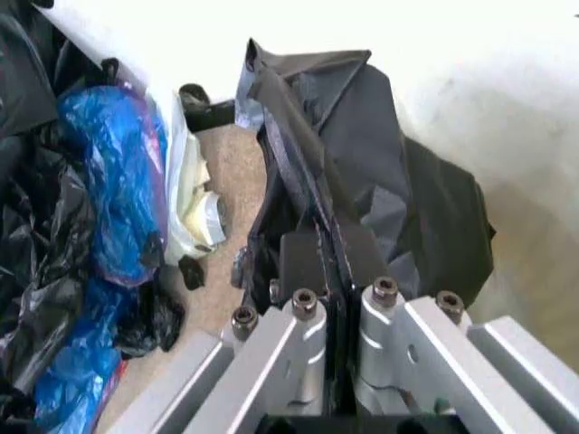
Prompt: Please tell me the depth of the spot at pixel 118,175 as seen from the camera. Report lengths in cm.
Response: Approx. 53.3 centimetres.

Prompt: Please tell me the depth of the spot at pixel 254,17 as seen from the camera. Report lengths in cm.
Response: Approx. 46.9 centimetres.

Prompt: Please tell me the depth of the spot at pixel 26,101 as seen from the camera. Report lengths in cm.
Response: Approx. 48.4 centimetres.

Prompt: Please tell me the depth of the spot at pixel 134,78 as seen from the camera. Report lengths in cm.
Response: Approx. 63.3 centimetres.

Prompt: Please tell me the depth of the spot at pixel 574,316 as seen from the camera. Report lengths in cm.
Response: Approx. 33.6 centimetres.

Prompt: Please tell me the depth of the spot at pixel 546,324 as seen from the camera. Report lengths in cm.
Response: Approx. 35.0 centimetres.

